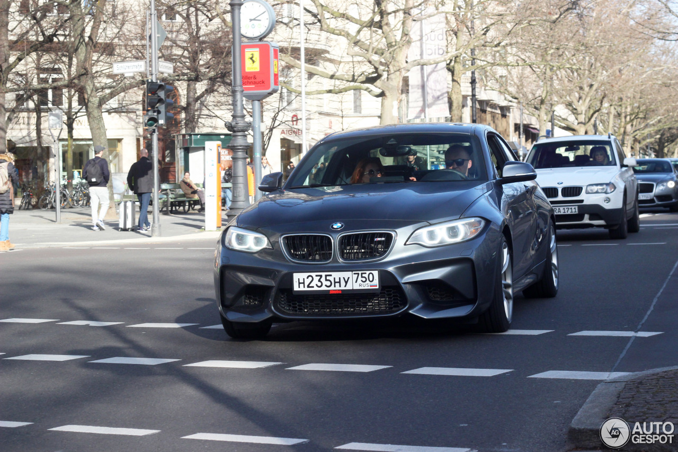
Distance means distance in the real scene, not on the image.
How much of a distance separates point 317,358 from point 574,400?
2062 millimetres

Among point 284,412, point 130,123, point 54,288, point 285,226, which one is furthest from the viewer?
point 130,123

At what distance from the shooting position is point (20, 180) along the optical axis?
45.9 meters

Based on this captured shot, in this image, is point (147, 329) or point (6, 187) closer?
point (147, 329)

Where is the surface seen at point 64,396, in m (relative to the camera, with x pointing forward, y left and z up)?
(5.81, 1.61, -1.00)

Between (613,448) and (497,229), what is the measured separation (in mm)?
3131

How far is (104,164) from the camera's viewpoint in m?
23.8

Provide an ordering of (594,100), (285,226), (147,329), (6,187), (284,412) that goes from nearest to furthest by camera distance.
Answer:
1. (284,412)
2. (285,226)
3. (147,329)
4. (6,187)
5. (594,100)

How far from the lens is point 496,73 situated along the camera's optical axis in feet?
182

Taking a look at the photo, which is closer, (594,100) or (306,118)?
(306,118)

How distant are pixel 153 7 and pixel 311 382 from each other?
18654 mm

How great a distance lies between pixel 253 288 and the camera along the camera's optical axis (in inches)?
275

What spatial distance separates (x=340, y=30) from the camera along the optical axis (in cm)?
3003

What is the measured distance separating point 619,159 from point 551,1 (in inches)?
619

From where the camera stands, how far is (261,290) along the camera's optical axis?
23.0 ft

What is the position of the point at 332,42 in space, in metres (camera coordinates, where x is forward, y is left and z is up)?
(52.16, 0.35, 9.69)

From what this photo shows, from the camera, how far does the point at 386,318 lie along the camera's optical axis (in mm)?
6793

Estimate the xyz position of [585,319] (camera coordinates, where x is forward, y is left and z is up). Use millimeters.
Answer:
(8125, -2031, -772)

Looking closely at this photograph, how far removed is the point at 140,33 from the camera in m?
38.5

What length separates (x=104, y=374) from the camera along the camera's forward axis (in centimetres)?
647

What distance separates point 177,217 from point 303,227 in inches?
979

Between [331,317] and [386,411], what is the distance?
1.77 m

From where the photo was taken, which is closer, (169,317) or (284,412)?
(284,412)
